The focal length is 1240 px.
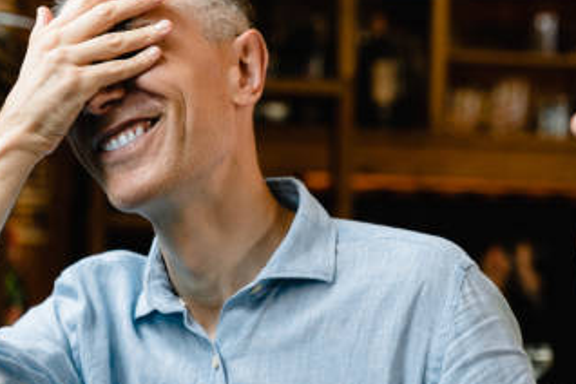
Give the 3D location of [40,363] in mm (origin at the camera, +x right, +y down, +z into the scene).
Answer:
(-279, 194, 1383)

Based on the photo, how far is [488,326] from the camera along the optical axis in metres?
1.28

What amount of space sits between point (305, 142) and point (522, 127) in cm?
89

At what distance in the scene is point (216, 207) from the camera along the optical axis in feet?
4.65

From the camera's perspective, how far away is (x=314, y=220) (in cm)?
142

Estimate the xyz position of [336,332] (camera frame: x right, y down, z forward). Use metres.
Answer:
(0.05, 0.15, 1.34)

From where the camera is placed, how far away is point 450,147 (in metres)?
4.48

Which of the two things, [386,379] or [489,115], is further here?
[489,115]

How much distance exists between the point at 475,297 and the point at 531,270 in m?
3.20

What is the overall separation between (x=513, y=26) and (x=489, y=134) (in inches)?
23.2

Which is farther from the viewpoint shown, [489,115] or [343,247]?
[489,115]

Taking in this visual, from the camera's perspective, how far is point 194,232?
1.41 m

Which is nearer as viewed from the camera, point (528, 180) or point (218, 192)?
point (218, 192)

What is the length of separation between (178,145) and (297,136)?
3072 mm

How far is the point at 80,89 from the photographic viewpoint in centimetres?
130

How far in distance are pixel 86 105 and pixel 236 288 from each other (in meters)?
0.27

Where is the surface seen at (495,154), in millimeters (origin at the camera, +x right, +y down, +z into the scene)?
(742, -133, 4515)

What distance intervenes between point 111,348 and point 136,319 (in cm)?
4

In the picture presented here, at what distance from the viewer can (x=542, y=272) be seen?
14.9 ft

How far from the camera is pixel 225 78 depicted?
146 centimetres

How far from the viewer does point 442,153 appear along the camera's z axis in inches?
176
